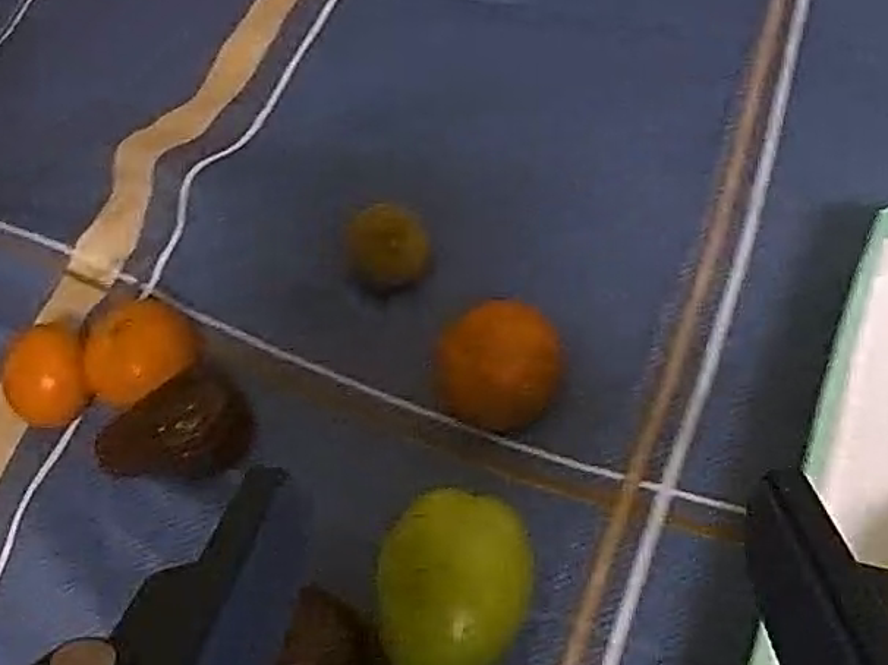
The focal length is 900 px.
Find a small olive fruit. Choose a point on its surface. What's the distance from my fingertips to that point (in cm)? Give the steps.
Where the fingertips would meet: at (524, 502), depth ≈ 12.9 cm
Small olive fruit: at (387, 246), depth ≈ 28.3 cm
Forward = object depth - fingertip depth = 28.3 - 12.9 = 15.4 cm
Right of the fingertips ≈ -4.2 cm
Down from the fingertips ≈ -3.9 cm
Straight-line distance = √(forward² + right² + down²) = √(15.4² + (-4.2)² + (-3.9)²) = 16.4 cm
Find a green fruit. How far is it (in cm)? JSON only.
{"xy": [453, 591], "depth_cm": 19.9}
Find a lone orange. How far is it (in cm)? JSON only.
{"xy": [501, 366], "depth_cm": 24.1}
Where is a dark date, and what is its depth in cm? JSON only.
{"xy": [321, 656], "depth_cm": 19.9}
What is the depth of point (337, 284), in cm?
29.9
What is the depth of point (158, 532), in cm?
25.5
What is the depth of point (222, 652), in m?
0.079
